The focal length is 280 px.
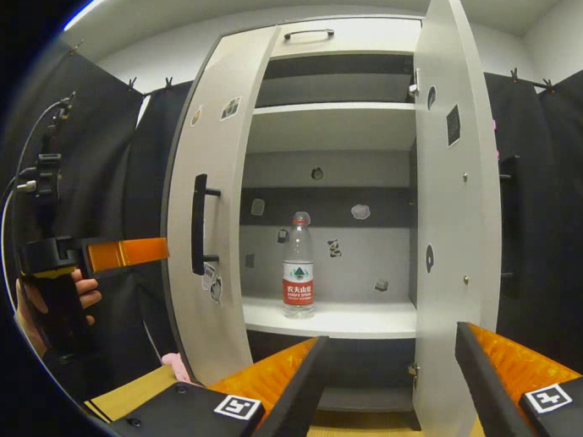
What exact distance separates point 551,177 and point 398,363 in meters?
1.01

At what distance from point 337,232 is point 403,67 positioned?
1.774 feet

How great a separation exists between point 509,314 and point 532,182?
0.62m

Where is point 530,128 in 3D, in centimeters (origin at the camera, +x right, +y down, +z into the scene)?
(95.8, -46.0, 74.1)

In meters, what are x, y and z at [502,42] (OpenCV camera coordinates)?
(1.472, -1.663, 1.208)

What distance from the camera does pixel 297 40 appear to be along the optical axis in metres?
0.52

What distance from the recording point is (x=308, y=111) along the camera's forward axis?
51.6cm

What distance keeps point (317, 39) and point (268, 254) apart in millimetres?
677

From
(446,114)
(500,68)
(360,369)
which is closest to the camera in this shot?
(446,114)

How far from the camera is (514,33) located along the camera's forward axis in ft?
3.88

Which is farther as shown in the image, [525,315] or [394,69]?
[525,315]

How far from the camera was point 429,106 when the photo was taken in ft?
1.13

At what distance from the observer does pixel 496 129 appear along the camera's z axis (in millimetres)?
801

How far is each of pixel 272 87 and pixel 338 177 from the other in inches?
14.37

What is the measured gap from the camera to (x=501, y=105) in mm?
801

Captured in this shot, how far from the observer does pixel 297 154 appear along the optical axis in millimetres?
810

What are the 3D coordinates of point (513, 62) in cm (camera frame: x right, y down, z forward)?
(149.8, -140.0, 117.7)

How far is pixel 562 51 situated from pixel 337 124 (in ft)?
6.37

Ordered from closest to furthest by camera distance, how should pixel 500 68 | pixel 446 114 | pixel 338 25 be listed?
pixel 446 114, pixel 338 25, pixel 500 68

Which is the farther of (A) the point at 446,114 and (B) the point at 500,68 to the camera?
(B) the point at 500,68

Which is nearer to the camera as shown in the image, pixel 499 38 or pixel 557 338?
pixel 557 338

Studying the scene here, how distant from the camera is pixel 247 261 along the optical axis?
838mm

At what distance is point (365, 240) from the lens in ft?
2.44
